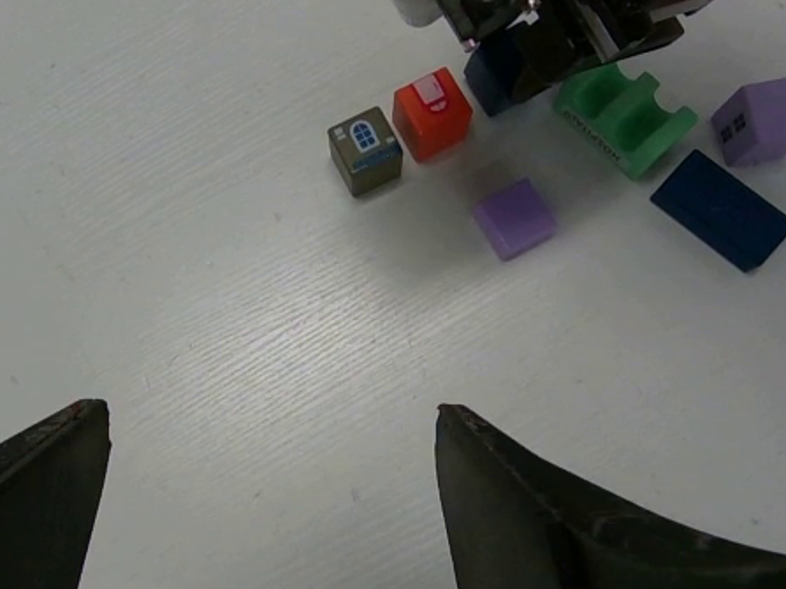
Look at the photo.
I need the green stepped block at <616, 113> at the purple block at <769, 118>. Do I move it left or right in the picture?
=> right
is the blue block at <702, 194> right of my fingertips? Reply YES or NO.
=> YES
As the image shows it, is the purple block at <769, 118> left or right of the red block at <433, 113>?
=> right
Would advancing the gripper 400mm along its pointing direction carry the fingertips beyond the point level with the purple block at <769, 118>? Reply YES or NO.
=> YES
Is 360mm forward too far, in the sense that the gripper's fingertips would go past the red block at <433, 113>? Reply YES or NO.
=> YES
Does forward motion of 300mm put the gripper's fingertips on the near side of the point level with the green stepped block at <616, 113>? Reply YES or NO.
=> NO
